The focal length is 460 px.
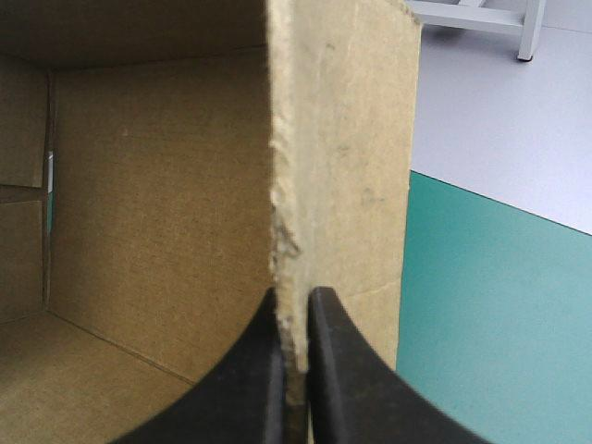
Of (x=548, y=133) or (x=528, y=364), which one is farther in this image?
(x=548, y=133)

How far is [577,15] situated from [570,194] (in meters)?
1.277

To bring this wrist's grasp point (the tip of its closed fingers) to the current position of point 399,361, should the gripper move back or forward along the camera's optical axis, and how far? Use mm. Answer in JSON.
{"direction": "forward", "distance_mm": 368}

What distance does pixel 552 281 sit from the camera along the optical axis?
51.2 centimetres

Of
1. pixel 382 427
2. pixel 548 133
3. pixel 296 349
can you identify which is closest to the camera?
pixel 382 427

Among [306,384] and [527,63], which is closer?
[306,384]

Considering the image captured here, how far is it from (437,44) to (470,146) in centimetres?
80.6

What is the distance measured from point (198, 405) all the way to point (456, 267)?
1.716 ft

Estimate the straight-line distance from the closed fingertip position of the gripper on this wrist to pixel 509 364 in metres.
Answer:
0.425

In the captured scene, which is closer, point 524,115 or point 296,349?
point 296,349

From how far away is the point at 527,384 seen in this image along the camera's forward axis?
1.475 feet

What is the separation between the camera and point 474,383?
1.506 ft

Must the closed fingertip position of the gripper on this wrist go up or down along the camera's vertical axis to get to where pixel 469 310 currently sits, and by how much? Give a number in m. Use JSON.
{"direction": "down", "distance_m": 0.090}

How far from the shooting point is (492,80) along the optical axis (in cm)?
220.6

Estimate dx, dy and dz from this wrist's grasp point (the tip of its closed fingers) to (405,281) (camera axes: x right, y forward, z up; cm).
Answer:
(13.1, 42.6, -6.5)

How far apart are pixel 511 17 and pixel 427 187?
2.072m

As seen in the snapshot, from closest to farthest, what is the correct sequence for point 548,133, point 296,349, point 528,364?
1. point 296,349
2. point 528,364
3. point 548,133

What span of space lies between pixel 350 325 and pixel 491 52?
258.5cm

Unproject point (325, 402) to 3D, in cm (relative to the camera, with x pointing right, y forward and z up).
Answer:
(0.5, 7.5, -3.3)

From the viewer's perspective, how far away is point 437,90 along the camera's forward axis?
2.238 meters

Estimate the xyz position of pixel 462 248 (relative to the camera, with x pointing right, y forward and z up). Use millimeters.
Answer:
(205, 562, -59)

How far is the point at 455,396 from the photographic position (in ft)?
1.494

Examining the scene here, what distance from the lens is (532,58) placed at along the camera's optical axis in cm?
224.4

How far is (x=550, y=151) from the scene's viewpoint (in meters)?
1.829

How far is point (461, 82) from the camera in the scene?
2.241 metres

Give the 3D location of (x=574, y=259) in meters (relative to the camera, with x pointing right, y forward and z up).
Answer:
(0.318, 0.524, -0.067)

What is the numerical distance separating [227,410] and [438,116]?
220.1 centimetres
